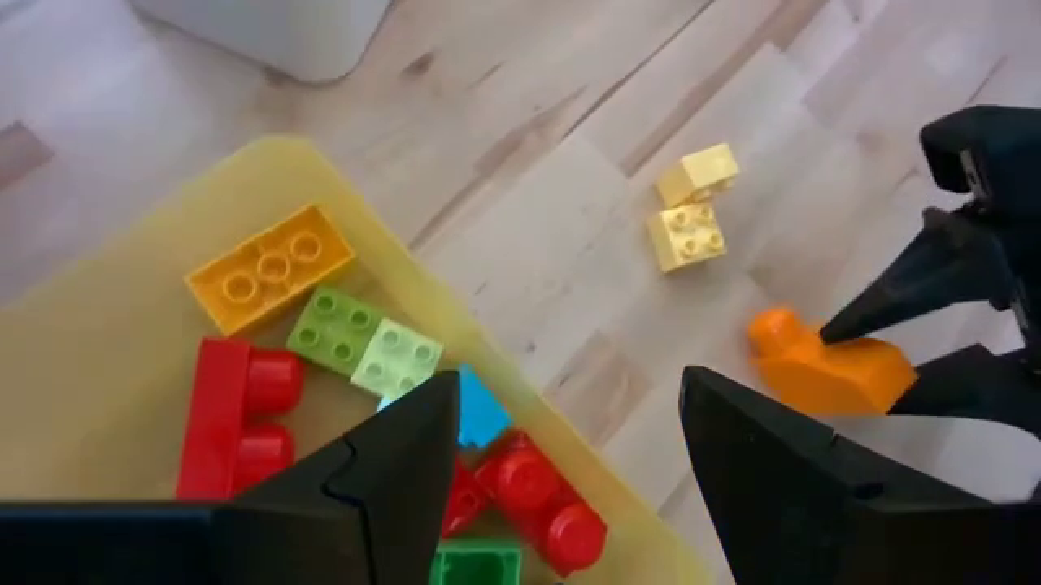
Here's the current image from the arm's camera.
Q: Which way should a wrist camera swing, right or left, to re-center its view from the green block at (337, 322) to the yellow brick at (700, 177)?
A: Right
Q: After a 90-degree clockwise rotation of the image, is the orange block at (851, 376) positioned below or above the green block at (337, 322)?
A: Below
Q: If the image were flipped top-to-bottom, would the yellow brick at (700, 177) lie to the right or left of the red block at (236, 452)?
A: Right
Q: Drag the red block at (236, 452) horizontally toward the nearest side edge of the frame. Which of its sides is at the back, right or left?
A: Right
